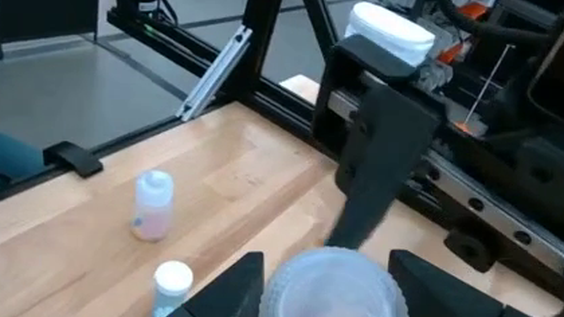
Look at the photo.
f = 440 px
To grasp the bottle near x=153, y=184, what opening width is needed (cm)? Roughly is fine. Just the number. 3
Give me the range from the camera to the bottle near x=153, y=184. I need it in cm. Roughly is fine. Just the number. 37
